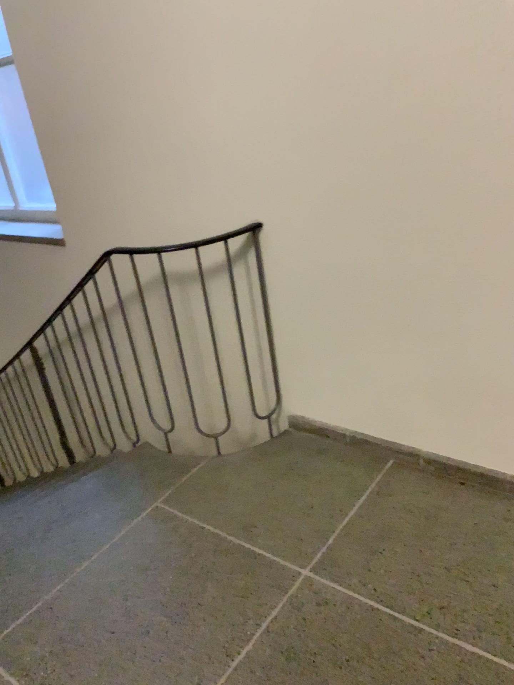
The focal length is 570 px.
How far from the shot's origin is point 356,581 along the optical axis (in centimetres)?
172

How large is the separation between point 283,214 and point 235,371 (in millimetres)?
812

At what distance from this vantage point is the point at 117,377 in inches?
107

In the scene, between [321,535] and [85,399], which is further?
[85,399]

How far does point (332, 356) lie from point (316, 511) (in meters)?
0.59

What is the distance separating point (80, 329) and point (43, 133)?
1015 millimetres

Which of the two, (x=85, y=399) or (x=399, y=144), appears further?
(x=85, y=399)

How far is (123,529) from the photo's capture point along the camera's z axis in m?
2.06

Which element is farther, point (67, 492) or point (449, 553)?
point (67, 492)

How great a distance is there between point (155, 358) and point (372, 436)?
1.03 meters

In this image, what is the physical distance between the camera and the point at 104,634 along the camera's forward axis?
1.67 metres

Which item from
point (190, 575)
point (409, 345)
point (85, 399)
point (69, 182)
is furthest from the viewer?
point (85, 399)

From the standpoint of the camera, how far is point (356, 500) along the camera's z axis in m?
2.02

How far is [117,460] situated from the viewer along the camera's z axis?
2.55 meters

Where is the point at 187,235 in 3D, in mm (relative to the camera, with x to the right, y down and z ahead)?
(-296, -430, 2477)

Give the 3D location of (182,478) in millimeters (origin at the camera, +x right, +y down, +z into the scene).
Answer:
(-294, 575, 2287)

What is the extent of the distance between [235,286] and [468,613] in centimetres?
146

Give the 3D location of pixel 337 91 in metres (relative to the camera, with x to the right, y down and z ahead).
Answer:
(0.25, -0.76, 1.78)

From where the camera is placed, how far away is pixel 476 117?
1.56m

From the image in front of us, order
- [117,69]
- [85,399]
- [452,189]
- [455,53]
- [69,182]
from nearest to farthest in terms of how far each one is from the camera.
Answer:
[455,53]
[452,189]
[117,69]
[69,182]
[85,399]

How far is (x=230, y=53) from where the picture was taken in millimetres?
1958

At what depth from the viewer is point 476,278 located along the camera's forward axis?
5.73 feet

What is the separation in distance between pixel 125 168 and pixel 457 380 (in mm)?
1644
